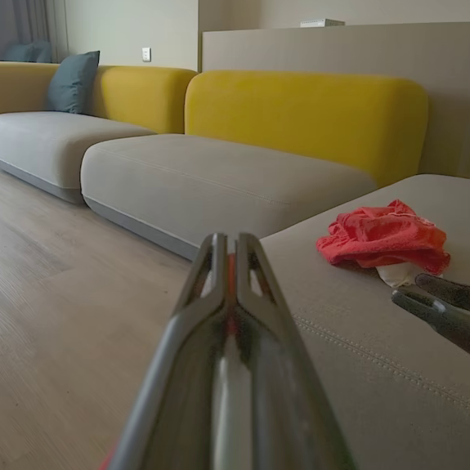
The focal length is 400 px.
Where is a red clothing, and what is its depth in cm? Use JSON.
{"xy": [378, 236], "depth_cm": 57.5}
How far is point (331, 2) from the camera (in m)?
1.943
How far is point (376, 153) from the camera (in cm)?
135.7
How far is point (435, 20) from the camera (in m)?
1.661
